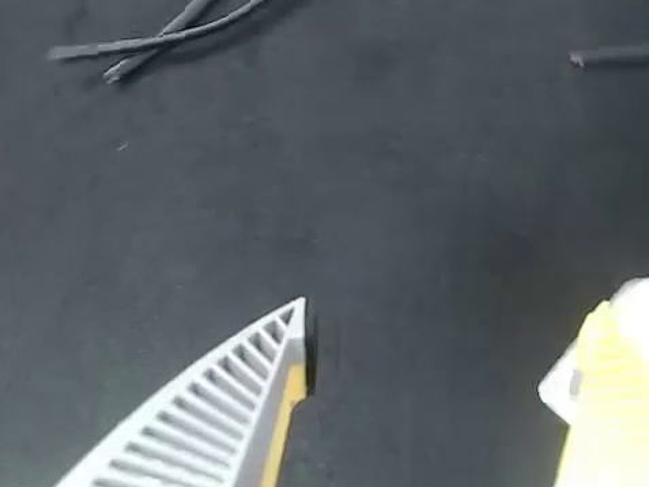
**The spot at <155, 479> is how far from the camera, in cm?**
I'd say 8.6 cm.

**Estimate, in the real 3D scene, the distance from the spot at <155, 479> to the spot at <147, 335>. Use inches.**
About 5.1 in.

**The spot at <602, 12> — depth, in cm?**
Roughly 20.8 cm from the viewpoint.

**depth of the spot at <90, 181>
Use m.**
Somewhere near 0.215 m.

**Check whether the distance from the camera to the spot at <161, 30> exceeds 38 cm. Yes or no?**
no

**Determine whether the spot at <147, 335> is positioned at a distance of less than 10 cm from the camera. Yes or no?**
no

